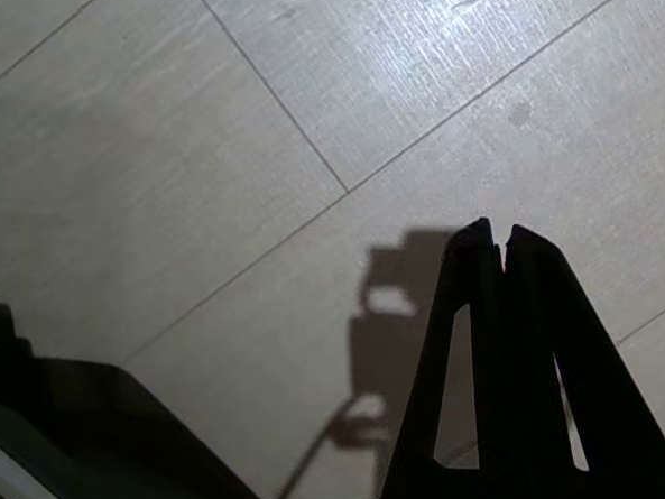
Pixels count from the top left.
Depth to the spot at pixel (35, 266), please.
54.1 centimetres
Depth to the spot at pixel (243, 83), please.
49.7 centimetres
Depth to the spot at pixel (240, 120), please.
50.2 centimetres
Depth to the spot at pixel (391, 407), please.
52.8 centimetres
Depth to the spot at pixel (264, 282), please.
52.0 centimetres
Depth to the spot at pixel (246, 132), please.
50.3 centimetres
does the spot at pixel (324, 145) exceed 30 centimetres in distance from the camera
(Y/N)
Y
